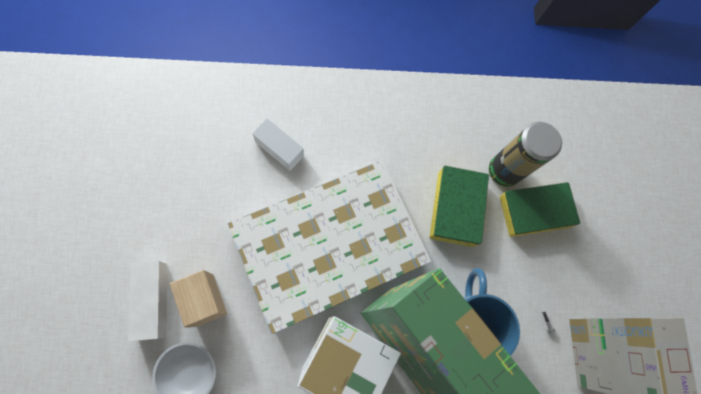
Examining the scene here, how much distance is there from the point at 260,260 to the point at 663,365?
0.48 m

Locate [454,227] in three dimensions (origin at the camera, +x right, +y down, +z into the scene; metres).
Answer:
(0.146, 0.043, 0.684)

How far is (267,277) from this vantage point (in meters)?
0.65

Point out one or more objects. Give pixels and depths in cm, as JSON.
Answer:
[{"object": "can", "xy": [525, 154], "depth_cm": 62.2}, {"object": "sponge", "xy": [459, 206], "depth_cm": 69.2}, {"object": "block", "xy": [198, 299], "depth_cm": 60.5}]

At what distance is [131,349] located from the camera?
2.120 feet

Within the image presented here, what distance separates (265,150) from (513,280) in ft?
1.35

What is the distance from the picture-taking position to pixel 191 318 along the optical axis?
59.8 cm

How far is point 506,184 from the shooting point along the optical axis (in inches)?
28.43

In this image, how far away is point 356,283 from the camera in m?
0.65

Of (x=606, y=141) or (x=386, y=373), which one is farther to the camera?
(x=606, y=141)

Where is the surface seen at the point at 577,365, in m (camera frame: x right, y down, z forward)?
(0.315, 0.234, 0.673)

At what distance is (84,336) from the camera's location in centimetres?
64.6

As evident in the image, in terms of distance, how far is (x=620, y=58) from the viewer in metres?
1.80

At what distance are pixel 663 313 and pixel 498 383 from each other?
0.47 metres

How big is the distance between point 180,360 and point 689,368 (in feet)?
1.97

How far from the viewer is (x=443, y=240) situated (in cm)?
70.2

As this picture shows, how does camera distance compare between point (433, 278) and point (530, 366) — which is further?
point (530, 366)

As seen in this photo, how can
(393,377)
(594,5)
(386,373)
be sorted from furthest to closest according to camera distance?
(594,5)
(393,377)
(386,373)
